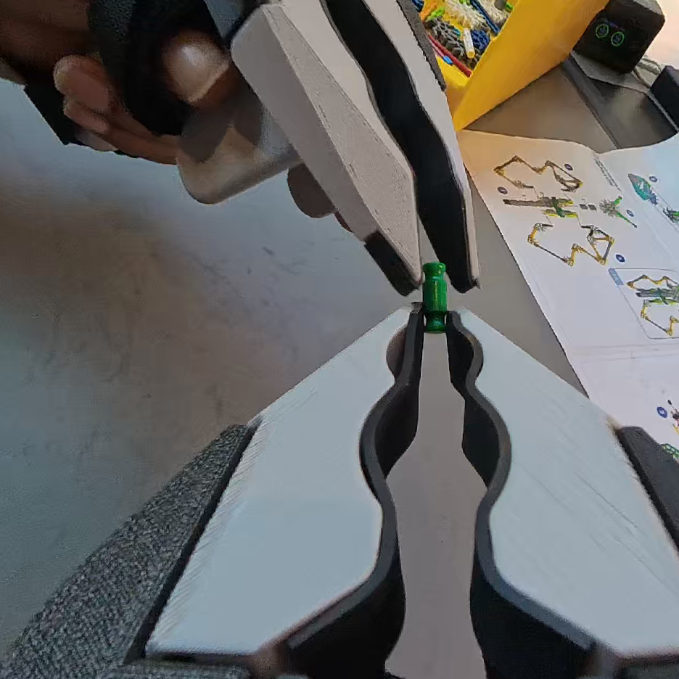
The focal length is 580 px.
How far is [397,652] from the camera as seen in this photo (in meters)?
0.180

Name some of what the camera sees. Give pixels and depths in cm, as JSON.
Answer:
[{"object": "green rod", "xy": [433, 289], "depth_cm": 14.1}]

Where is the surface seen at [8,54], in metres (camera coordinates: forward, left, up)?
(0.208, 0.097, 0.086)

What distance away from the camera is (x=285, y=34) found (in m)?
0.130

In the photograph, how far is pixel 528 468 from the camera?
0.084m

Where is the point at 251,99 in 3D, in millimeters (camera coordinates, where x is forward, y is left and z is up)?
(153, 19, 58)

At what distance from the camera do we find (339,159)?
0.430 ft

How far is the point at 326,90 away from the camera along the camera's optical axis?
0.430 ft

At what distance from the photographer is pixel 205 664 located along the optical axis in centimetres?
6.5

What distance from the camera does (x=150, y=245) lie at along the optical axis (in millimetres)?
259

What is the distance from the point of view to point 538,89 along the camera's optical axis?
0.478 m

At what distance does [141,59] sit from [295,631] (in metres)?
0.140
